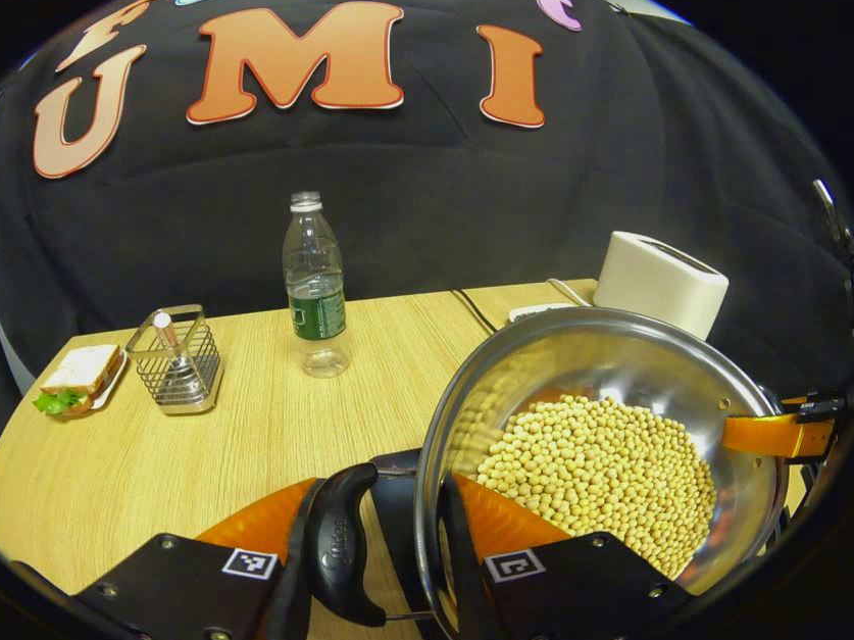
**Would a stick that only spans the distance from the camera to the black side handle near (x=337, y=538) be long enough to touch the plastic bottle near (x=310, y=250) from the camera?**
no

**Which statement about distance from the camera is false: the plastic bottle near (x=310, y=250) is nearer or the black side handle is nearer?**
the plastic bottle is nearer

